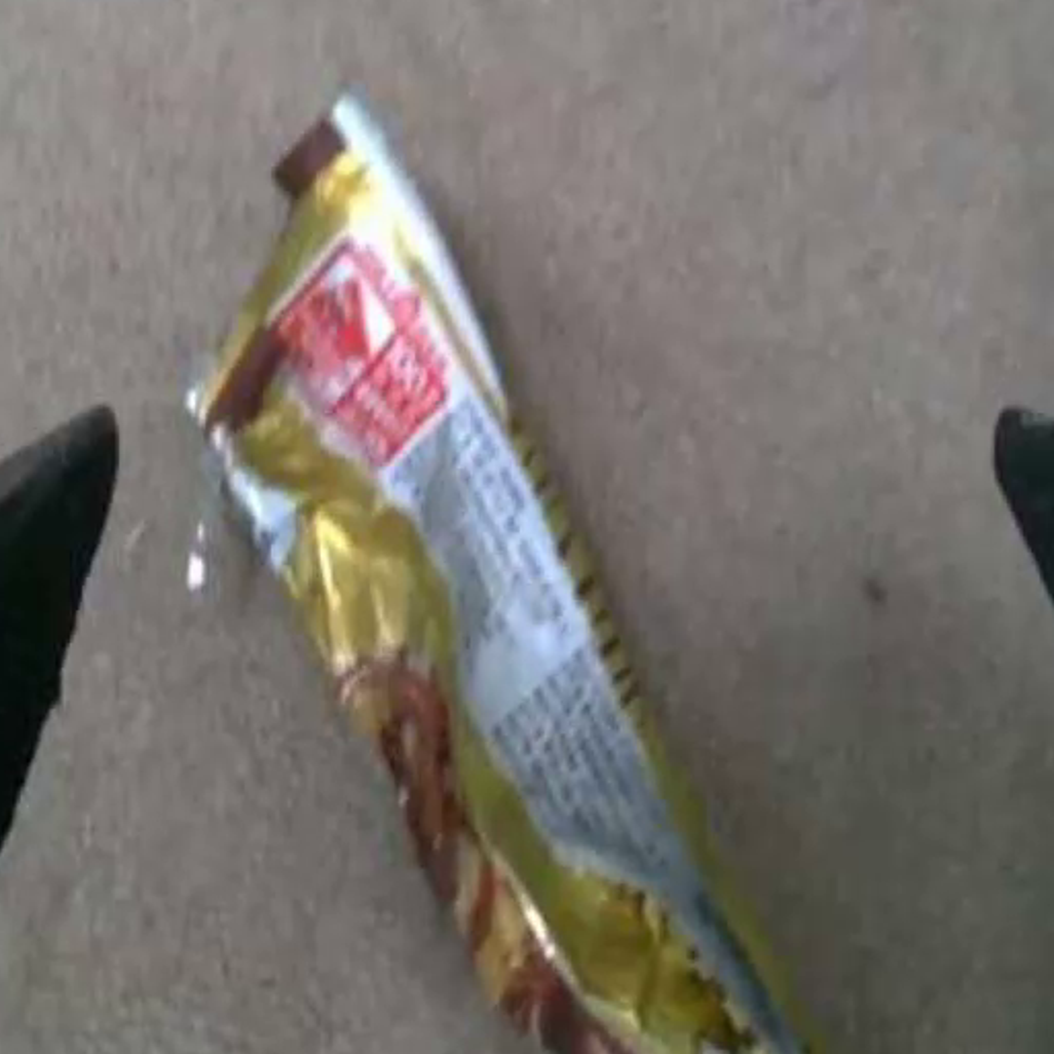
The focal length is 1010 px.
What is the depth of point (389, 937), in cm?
19.5
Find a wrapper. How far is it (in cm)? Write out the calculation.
Location: (465, 596)
Edge pixels: (342, 695), (590, 581)
Size in the image = √((590 - 342)² + (695 - 581)²) = 273 px
Real size ≈ 4.8 cm
Distance from the camera = focal length · real size / size in the image = 1010 · 4.8 / 273 = 17.8 cm
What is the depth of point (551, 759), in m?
0.180
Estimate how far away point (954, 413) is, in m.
0.207
